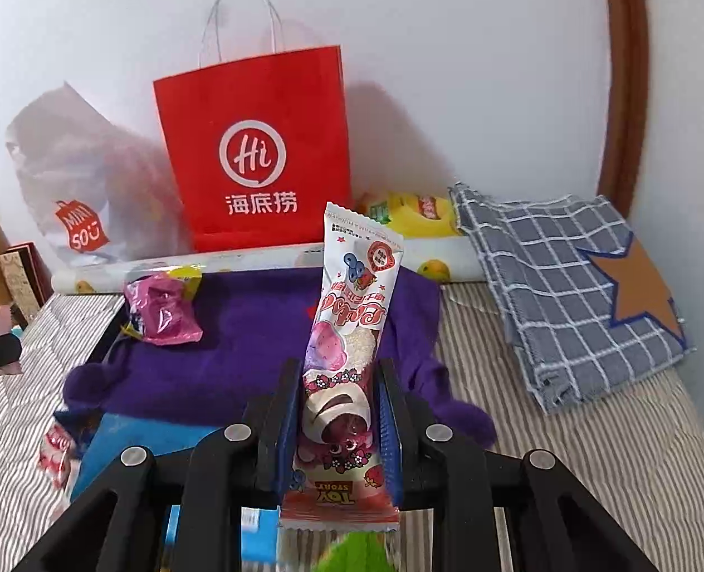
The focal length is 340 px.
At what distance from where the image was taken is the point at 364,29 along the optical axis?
1.241ft

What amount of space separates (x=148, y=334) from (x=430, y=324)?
0.287 meters

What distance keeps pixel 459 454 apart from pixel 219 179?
0.408 meters

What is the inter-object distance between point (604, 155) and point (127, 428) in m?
0.738

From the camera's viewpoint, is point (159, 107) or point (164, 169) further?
point (164, 169)

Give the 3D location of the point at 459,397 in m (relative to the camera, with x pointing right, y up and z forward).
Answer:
(0.094, -0.097, 0.277)

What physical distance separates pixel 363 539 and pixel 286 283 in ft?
0.932

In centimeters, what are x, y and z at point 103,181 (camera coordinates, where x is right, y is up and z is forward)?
(-32.0, 13.4, 34.3)

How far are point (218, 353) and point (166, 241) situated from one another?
0.221 metres

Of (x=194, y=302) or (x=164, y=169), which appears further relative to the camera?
(x=164, y=169)

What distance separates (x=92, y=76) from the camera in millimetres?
378

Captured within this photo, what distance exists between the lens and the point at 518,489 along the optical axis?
0.062 m

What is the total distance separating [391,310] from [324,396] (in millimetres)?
253

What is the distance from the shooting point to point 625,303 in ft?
1.007

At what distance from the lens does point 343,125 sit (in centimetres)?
34.1

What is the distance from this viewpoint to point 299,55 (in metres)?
0.291

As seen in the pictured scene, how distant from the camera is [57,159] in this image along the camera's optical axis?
293 millimetres

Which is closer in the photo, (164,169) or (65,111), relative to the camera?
(65,111)

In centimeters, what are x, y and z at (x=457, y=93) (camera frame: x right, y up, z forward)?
(15.8, 28.0, 43.0)

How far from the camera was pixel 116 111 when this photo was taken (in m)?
0.423

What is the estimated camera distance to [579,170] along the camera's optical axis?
1.582 feet

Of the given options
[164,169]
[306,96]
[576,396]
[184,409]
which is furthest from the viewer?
[164,169]

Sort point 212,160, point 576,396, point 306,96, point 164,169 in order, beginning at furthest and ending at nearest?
point 164,169, point 212,160, point 306,96, point 576,396
